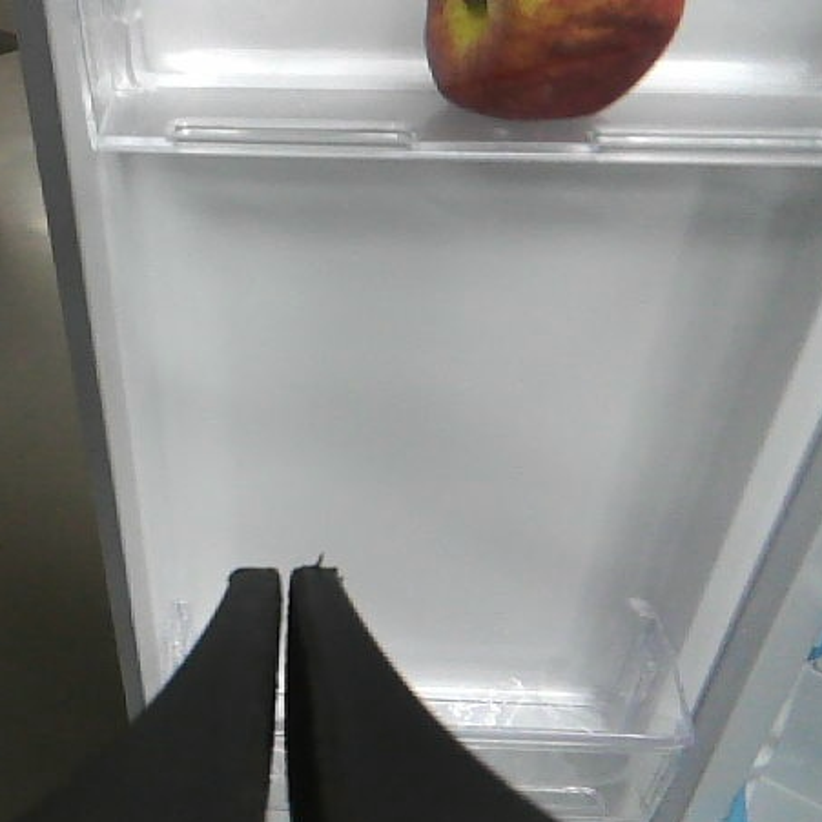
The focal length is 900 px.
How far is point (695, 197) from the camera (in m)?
0.365
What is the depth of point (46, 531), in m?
1.606
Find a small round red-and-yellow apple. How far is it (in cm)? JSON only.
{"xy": [505, 59], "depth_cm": 26.9}
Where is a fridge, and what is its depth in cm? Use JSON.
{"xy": [531, 372], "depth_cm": 42.4}
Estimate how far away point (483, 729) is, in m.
0.495
